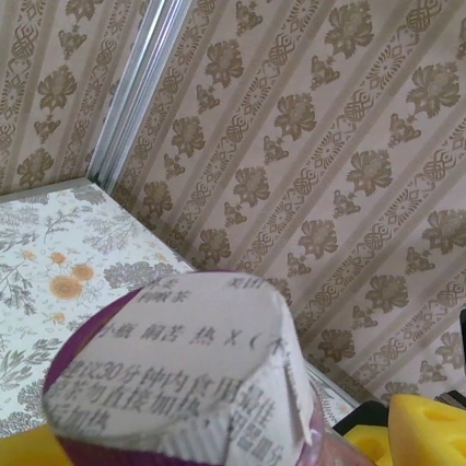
How much do I need to move up or down, in my own frame, to center the gripper on the bottle at (182, 407)? No need to be exact.
4 cm up
